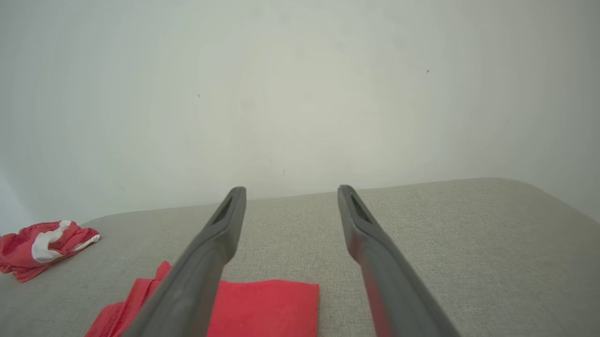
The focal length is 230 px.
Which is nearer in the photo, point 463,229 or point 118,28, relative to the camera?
point 463,229

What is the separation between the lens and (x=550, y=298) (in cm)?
19.5

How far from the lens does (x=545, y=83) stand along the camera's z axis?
506 mm

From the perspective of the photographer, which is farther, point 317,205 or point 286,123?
point 286,123

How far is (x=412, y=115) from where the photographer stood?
571 mm

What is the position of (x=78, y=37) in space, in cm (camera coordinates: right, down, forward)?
(-61.9, -36.8, 64.6)

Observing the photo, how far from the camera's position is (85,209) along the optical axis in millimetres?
853

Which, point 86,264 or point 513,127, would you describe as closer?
point 86,264

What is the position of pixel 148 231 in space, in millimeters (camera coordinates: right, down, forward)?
(-298, 125, 445)

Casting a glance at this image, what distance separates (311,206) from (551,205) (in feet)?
1.222

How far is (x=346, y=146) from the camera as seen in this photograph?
619mm

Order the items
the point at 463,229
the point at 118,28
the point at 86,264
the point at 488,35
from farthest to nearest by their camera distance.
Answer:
1. the point at 118,28
2. the point at 488,35
3. the point at 86,264
4. the point at 463,229

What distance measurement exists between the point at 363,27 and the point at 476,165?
435 mm

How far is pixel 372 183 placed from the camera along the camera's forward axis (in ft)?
2.092

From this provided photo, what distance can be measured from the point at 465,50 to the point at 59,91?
3.683 ft

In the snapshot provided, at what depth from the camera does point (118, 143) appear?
0.730 metres

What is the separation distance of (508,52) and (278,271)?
651 millimetres

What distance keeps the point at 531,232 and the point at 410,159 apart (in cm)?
34.4

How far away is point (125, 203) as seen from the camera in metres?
0.804

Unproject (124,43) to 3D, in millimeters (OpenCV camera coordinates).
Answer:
(-470, -333, 630)

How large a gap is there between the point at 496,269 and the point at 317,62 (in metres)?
0.519

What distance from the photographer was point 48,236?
1.285 feet

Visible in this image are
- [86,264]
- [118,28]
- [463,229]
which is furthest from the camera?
[118,28]
